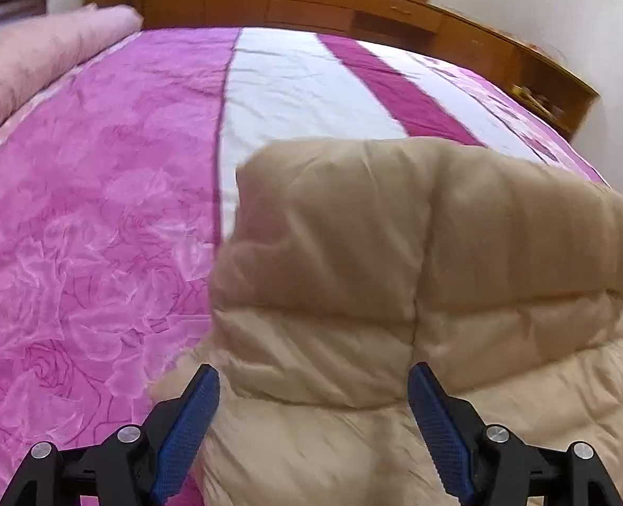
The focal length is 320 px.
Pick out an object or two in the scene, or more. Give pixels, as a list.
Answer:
- long wooden cabinet [341,2]

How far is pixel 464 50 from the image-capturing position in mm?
1697

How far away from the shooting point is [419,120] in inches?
21.34

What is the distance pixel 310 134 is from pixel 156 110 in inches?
9.50

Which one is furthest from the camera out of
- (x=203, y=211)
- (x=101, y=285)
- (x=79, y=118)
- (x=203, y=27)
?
(x=203, y=27)

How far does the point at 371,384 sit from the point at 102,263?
0.230m

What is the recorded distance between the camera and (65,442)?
0.444 ft

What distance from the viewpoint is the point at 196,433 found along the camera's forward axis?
0.084m

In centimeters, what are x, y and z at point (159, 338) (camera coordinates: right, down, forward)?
(-10.6, 5.7, 20.2)

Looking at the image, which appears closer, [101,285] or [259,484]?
[259,484]

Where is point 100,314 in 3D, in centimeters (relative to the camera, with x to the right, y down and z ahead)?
(-15.8, 4.2, 20.4)

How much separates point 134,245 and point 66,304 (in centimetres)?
7.9

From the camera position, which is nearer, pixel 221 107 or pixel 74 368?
pixel 74 368

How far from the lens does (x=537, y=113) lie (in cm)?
158.2

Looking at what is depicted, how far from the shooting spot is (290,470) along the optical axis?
11.2 cm

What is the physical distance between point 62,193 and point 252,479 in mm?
345

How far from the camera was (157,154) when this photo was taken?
343 millimetres

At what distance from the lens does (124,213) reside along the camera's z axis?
274mm
